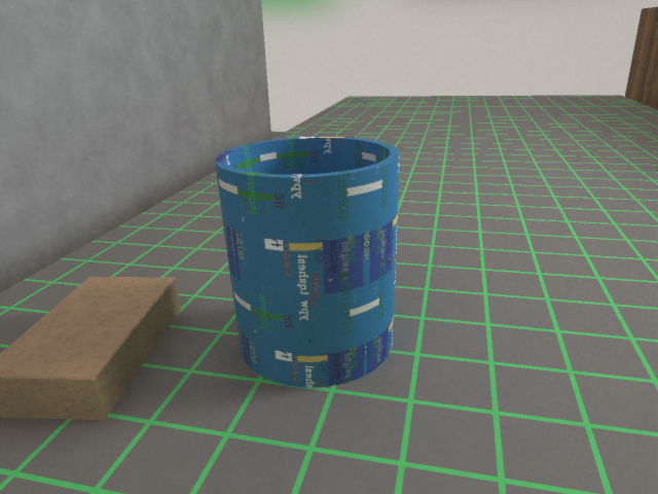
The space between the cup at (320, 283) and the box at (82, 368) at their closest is 50 mm.
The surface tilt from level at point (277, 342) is 89°.
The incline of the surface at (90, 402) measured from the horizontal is 90°.
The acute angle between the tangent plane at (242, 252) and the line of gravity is 1°.
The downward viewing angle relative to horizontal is 23°.
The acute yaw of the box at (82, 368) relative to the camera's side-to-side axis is 86°.
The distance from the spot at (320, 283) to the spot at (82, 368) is 122 mm.
